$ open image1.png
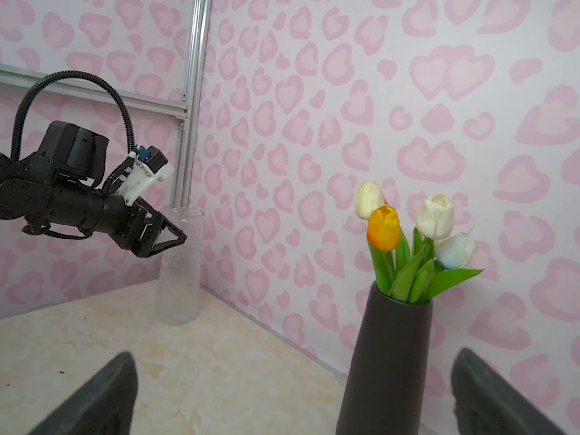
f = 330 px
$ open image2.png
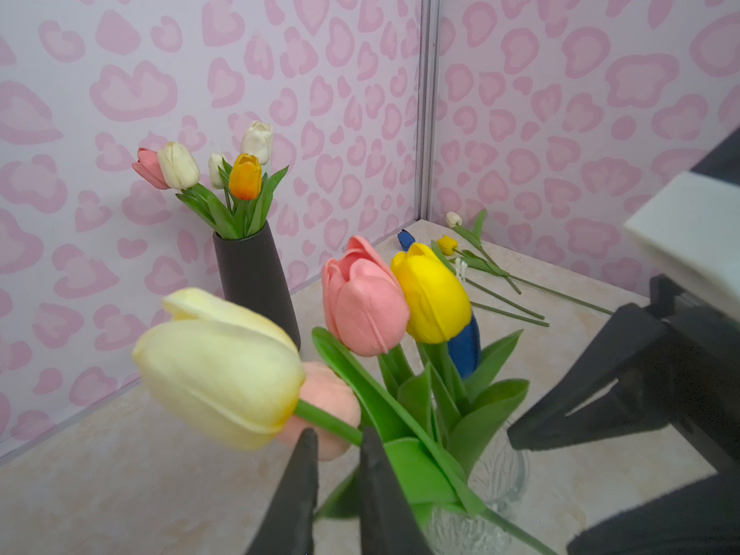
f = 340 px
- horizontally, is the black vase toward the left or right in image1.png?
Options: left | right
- right
